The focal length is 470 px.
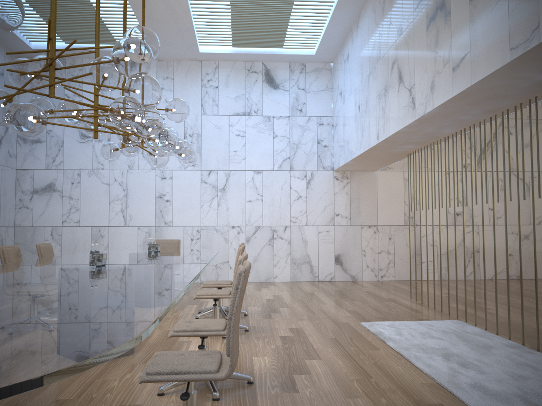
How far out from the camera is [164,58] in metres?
10.5

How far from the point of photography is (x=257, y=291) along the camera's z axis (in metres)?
8.88

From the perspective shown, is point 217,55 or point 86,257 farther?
point 217,55

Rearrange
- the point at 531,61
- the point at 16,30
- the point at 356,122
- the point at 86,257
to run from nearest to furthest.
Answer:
the point at 531,61
the point at 86,257
the point at 356,122
the point at 16,30

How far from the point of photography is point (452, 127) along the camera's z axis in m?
6.11

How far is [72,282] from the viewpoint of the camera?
311cm

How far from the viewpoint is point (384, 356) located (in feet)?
14.2

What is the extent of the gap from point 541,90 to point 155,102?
3586mm

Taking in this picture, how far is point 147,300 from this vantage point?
2328 millimetres

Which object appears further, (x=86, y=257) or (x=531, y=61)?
(x=86, y=257)

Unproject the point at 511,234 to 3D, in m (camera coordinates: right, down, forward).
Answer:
(5.58, 0.73, 10.88)

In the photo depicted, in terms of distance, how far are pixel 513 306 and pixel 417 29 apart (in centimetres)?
433

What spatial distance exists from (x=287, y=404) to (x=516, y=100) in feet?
12.5

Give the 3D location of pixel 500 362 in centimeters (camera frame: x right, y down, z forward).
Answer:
(198, 138, 405)

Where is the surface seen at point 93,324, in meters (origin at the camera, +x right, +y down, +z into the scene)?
(-0.65, 0.45, 1.73)

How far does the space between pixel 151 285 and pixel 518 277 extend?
33.7ft

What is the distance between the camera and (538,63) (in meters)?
3.75

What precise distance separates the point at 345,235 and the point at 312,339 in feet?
19.0

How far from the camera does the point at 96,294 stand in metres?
2.52

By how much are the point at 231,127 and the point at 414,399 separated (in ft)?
26.8

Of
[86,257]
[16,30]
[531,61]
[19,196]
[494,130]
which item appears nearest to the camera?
[531,61]

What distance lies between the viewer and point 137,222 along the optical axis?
10.3 meters
